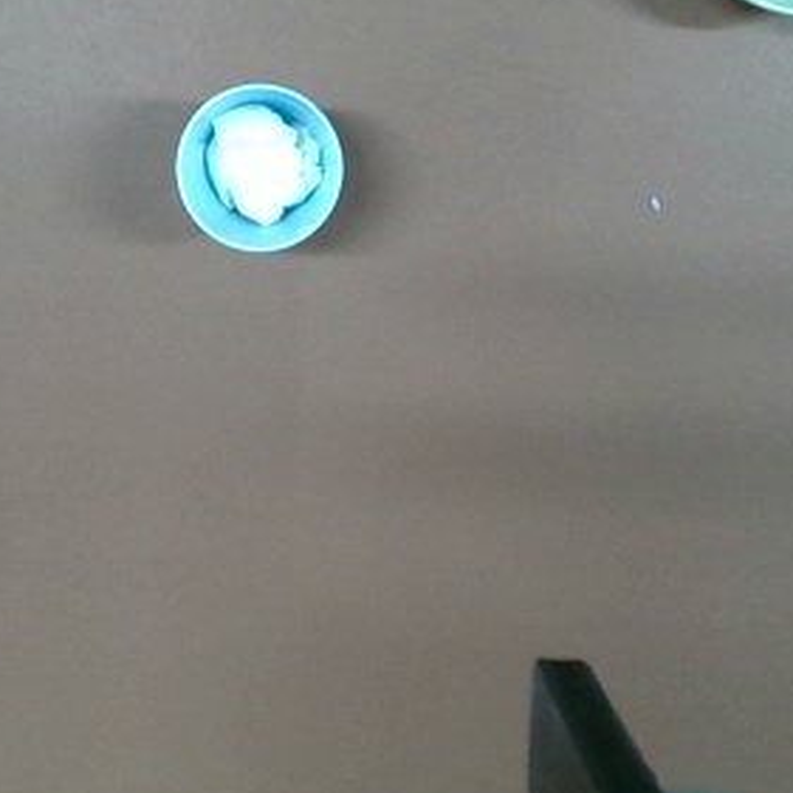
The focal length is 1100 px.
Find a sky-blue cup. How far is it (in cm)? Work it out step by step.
Position in the image: (218, 221)
Edge pixels: (176, 169), (342, 169)
Span in the image = 342 − 176 = 166 px
Physical span ≈ 8.0 cm
Depth = focal length × physical span / span in the image = 1100 × 8.0 / 166 = 53.0 cm
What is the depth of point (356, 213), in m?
0.591
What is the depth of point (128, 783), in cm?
64.6
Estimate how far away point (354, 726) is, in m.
0.638
